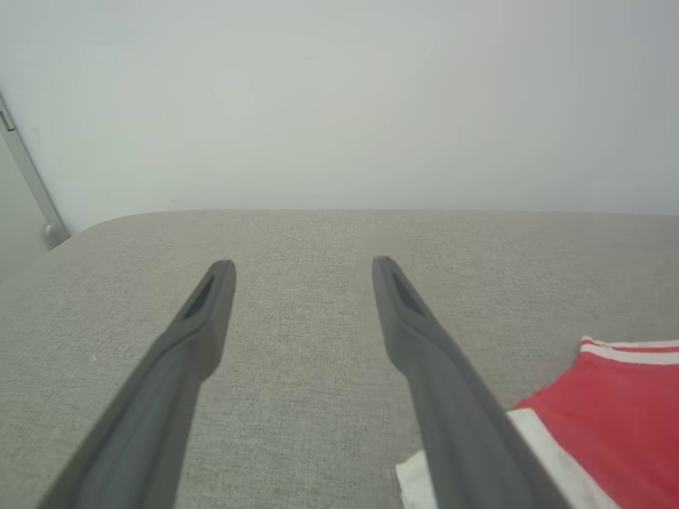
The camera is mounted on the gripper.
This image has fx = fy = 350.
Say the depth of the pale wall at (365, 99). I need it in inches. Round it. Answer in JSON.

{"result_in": 21}

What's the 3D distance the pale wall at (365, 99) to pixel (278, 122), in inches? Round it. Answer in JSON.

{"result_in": 6}

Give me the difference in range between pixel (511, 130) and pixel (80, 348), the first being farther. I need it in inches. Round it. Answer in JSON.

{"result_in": 11}

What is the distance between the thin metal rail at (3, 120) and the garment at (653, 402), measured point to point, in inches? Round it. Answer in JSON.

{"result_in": 36}

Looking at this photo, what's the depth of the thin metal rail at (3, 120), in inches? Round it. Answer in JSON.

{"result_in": 22}

